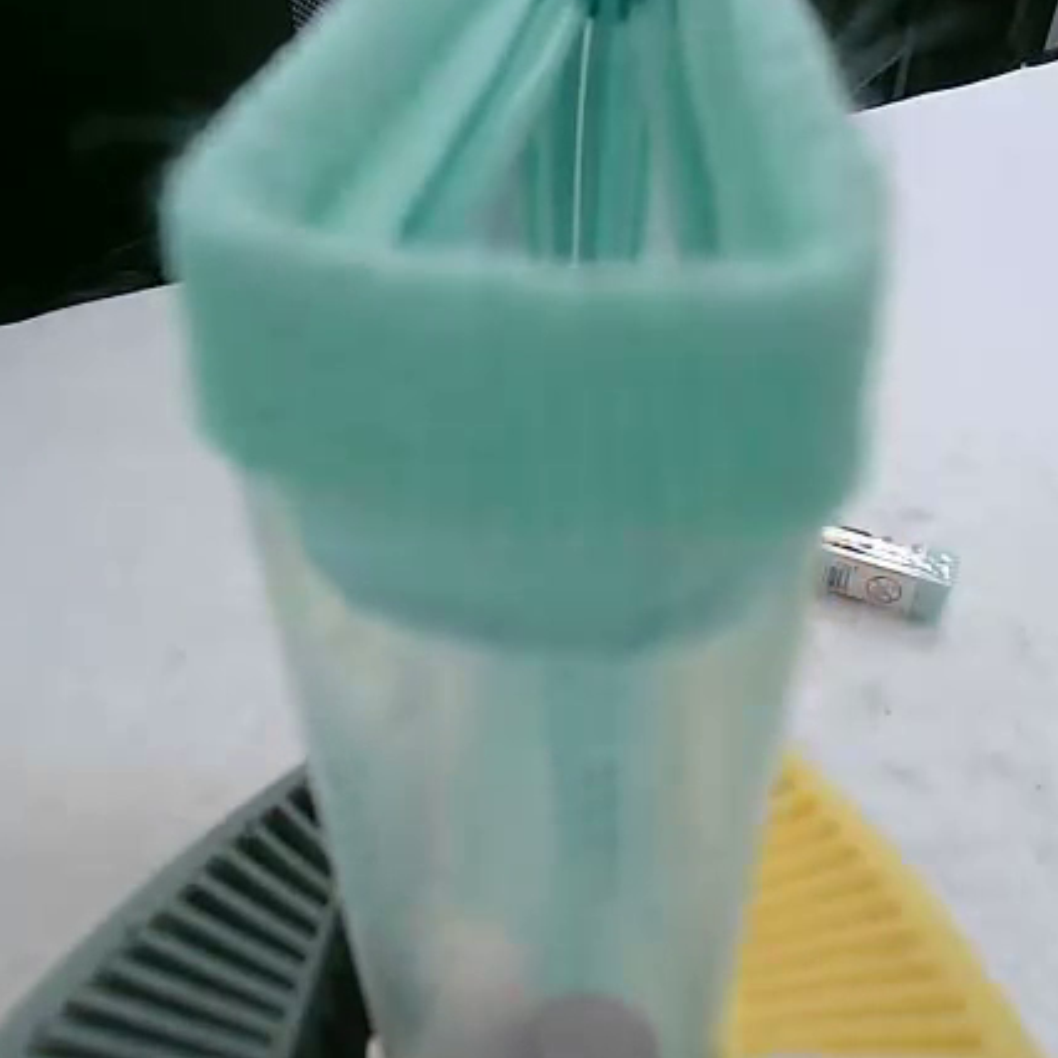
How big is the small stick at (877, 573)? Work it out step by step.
Actual span ≈ 3.7 cm
Edge pixels: (821, 558), (950, 593)
Span in the image = √((950 - 821)² + (593 - 558)²) = 134 px
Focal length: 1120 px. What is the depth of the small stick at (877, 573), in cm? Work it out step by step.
Distance from the camera = focal length · actual span / span in the image = 1120 · 3.7 / 134 = 30.9 cm
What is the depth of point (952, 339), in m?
0.438
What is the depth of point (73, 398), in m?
0.404
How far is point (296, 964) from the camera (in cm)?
9.1
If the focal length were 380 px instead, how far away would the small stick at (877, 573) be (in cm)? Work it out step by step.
Distance from the camera = focal length · actual span / span in the image = 380 · 3.7 / 134 = 10.5 cm
